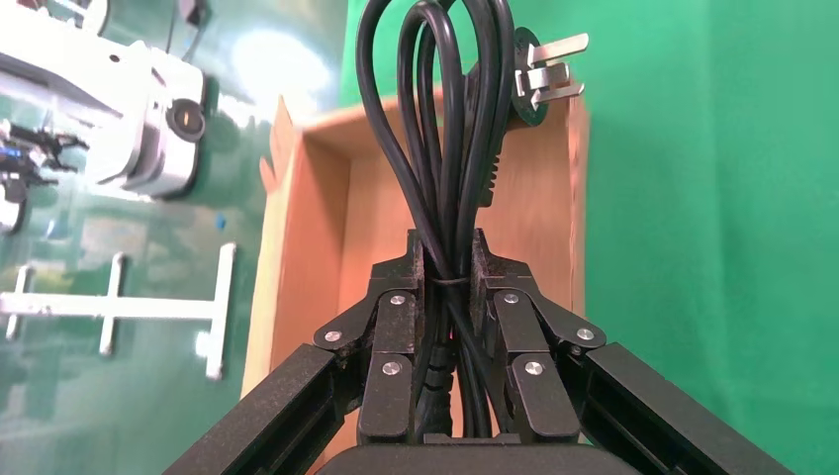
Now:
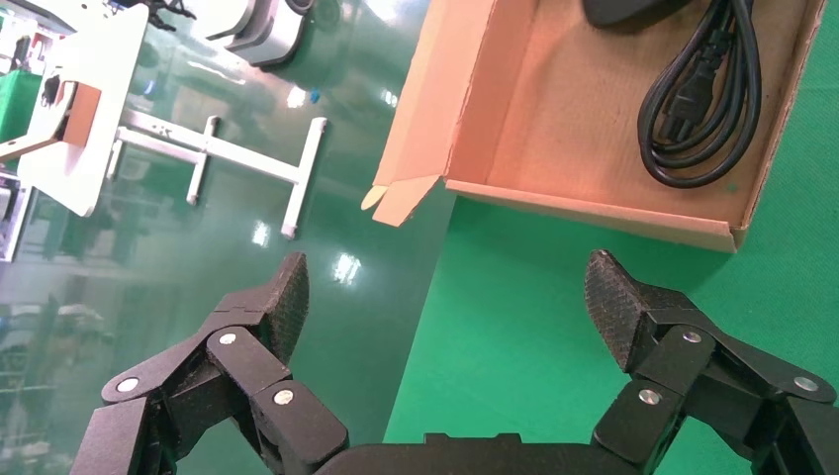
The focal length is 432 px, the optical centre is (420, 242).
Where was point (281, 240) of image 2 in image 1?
[208, 384]
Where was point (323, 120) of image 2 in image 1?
[232, 246]
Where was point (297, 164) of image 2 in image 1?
[212, 298]
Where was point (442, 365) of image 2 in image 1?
out of view
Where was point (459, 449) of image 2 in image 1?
on the gripper
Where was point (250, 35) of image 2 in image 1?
[143, 172]
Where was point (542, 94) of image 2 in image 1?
hidden
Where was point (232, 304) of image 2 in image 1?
moved
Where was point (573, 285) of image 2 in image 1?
out of view
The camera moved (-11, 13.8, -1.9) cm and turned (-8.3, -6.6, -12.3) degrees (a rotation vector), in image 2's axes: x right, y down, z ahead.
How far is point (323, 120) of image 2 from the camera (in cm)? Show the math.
Same point in image 1: (232, 246)
Lens distortion: small
Corrected for the turn = (232, 246) rotated by (8.3, 6.6, 12.3) degrees = (296, 151)
Disparity in y = 151 - 120 = 31 px
Pixels from centre = 151 - 242 = -91 px
Depth = (focal length × move down - pixels from centre × move ahead) / disparity = (432 × 13.8 - (-91) × (-1.9)) / 31 = (5961.6 - 172.9) / 31 = 5788.7 / 31 = 186.7 cm
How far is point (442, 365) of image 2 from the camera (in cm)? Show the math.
Same point in image 1: out of view, so can't triangulate
Depth ≈ 36.6 cm
